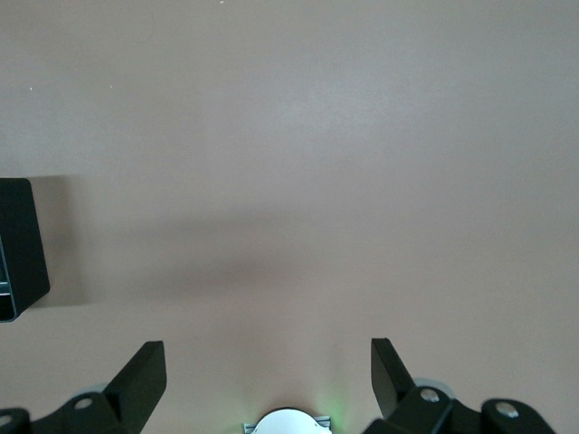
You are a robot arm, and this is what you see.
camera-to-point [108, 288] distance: 0.678 m.
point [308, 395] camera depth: 0.727 m.
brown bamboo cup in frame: N.
